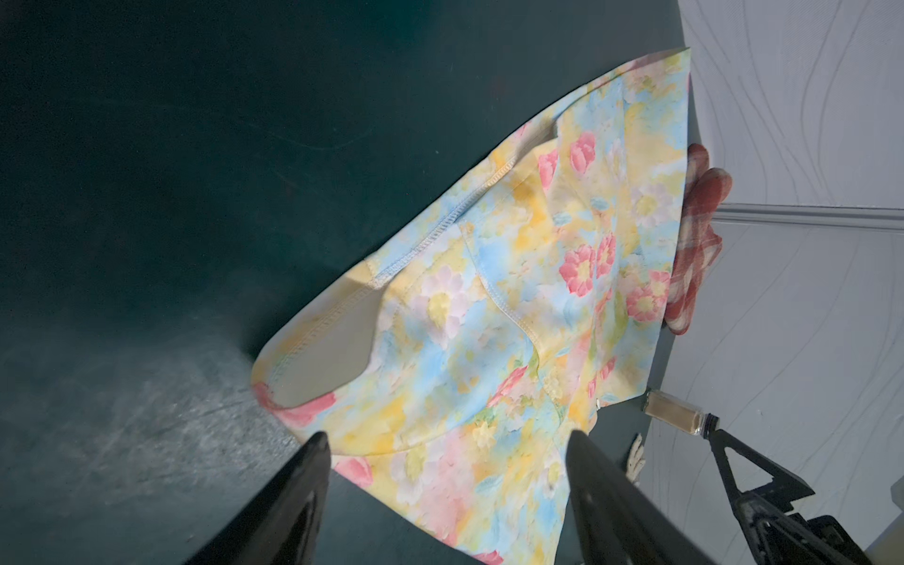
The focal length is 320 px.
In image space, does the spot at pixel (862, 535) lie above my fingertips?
No.
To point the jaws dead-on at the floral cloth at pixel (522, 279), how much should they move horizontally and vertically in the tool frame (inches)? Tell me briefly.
It's 2.3 inches to the right and 0.9 inches down.
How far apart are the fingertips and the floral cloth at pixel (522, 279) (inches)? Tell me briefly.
Approximately 6.3 inches.
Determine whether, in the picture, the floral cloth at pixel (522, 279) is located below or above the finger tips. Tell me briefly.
In the picture, the floral cloth at pixel (522, 279) is above the finger tips.
